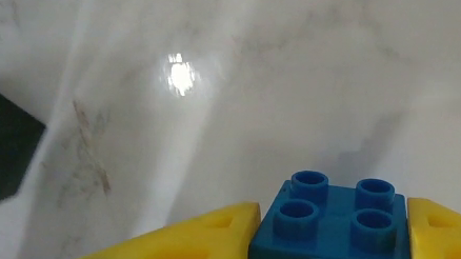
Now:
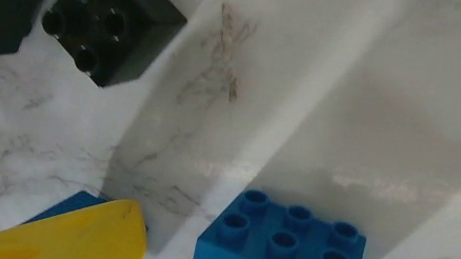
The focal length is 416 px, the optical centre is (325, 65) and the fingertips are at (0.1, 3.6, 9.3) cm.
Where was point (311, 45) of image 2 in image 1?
[162, 120]
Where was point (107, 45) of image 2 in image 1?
out of view
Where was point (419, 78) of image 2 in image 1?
[268, 125]
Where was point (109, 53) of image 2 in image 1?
out of view
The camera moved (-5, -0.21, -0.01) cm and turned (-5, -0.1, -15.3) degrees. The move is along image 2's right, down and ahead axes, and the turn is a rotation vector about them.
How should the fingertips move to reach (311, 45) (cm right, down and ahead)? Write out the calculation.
In image 1: (162, 120)
Lens distortion: small
Corrected for the turn = (162, 120) rotated by (5, 0.1, 15.3) degrees = (159, 39)
Parallax in x = 159 - 311 = -152 px
Pixels from centre = 159 - 325 = -166 px
Depth = (focal length * move right - pixels from centre * move ahead) / parallax = (416 * (-5) - (-166) * (-0.01)) / (-152) = (-2080 - 1.66) / (-152) = -2081.66 / (-152) = 13.7 cm
Right of the camera = (x - centre x) * depth / focal length = (311 - 325) * 13.7 / 416 = -0.5 cm
Down from the camera = (y - centre y) * depth / focal length = (45 - 65) * 13.7 / 416 = -0.7 cm
From the fingertips = (right, down, depth) - fingertips = (-0.5, -0.7, 13.7) - (0.1, 3.6, 9.3) = (-0.6, -4.3, 4.4) cm
Between the fingers? no
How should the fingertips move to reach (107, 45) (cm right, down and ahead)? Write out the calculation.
In image 1: out of view, so can't triangulate
Depth by eye ≈ 13.0 cm
Right of the camera = (x - centre x) * depth / focal length = (107 - 325) * 13.0 / 416 = -6.8 cm
Down from the camera = (y - centre y) * depth / focal length = (45 - 65) * 13.0 / 416 = -0.6 cm
From the fingertips = (right, down, depth) - fingertips = (-6.8, -0.6, 13.0) - (0.1, 3.6, 9.3) = (-6.9, -4.2, 3.7) cm
Between the fingers? no
